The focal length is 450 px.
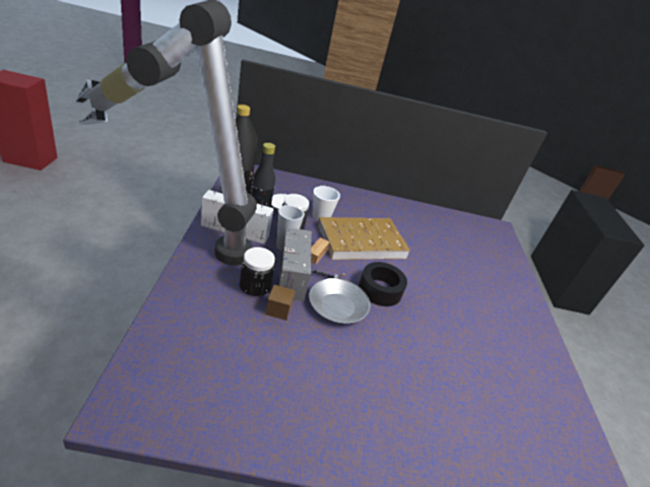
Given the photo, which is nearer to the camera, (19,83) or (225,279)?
(225,279)

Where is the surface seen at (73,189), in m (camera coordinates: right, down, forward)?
(-1.355, -0.293, 2.447)

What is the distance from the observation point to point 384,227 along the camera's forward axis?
1348 millimetres

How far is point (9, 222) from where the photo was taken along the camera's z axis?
2144 mm

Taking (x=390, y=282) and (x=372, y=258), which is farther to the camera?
(x=372, y=258)

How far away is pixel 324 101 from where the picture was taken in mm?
1506

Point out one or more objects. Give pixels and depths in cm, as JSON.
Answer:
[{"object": "cup", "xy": [323, 205], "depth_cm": 131.5}, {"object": "block", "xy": [279, 302], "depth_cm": 99.1}, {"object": "book", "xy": [362, 238], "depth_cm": 127.9}, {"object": "jar", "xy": [257, 272], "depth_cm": 100.9}]

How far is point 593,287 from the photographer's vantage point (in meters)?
2.375

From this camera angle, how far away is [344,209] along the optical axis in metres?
1.442

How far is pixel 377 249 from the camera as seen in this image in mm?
1255

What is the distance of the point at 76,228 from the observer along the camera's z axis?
2.205 meters

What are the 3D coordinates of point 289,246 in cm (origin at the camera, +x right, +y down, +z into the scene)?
(-8.4, 0.6, 109.1)

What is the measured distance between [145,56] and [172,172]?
2.041 m

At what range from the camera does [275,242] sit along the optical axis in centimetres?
123.4

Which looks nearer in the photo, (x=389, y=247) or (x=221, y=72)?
(x=221, y=72)

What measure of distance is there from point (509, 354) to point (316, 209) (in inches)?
25.34

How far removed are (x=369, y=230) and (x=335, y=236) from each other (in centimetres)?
11.6

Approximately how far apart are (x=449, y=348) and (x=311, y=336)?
12.83 inches
